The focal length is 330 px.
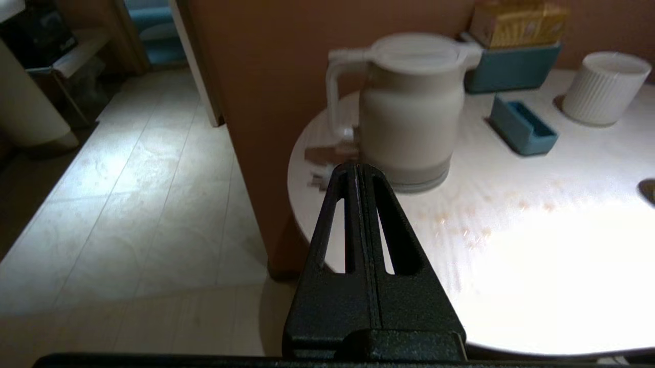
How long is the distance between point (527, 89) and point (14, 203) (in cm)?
221.7

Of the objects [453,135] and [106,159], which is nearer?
[453,135]

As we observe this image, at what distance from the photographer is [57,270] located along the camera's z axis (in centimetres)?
134.8

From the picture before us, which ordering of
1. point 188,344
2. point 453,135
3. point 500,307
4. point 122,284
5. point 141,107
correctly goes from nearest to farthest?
point 500,307, point 453,135, point 188,344, point 122,284, point 141,107

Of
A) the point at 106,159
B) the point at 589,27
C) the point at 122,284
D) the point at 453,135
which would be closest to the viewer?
the point at 453,135

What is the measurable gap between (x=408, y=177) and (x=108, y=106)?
98.76 inches

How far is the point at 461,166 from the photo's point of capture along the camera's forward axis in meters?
0.54

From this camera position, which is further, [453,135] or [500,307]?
[453,135]

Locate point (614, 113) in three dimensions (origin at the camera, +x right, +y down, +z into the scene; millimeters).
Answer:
(485, -130, 574)

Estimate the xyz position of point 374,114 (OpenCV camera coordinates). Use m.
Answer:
(0.057, -0.097, 0.439)

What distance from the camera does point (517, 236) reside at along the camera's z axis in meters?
0.43

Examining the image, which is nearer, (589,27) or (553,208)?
(553,208)

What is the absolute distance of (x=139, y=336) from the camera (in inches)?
44.65

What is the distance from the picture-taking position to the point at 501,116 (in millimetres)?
586

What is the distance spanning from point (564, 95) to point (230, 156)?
60.15 inches

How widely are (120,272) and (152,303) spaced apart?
0.23m

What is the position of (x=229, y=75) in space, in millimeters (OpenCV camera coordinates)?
(-222, -249, 734)

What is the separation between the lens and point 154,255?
4.488 ft

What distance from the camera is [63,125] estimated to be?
1895 millimetres

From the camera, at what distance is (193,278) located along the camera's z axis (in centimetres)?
128.2

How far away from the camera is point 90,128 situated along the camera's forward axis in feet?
6.92

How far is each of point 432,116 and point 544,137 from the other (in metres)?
0.26

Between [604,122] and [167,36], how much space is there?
340.3cm
